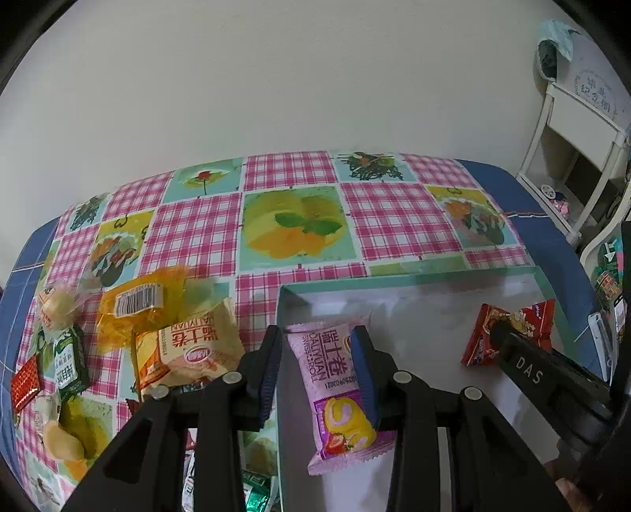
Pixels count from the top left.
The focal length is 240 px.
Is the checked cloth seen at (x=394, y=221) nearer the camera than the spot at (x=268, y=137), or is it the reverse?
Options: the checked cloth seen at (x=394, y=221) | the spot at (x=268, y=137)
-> the checked cloth seen at (x=394, y=221)
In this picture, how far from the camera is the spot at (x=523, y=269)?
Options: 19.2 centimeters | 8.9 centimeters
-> 19.2 centimeters
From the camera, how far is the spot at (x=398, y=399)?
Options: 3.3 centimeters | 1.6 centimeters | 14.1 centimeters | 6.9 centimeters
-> 6.9 centimeters
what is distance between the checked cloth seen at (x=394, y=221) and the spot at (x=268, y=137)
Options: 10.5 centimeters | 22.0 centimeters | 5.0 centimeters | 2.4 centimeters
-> 22.0 centimeters
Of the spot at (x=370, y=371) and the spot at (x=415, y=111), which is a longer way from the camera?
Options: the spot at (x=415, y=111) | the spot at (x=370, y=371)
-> the spot at (x=415, y=111)
